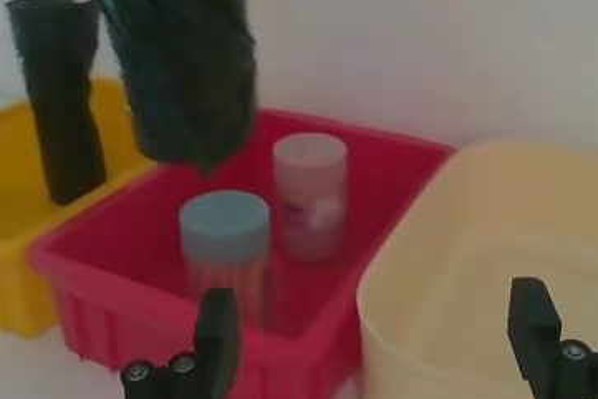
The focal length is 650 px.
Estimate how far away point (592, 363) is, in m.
0.144
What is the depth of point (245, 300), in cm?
38.1
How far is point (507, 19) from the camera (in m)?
0.474
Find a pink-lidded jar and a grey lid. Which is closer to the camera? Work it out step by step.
Pink-lidded jar: at (307, 159), depth ≈ 43.0 cm
Grey lid: at (222, 222), depth ≈ 36.5 cm
Depths: 36.5 < 43.0
Answer: grey lid
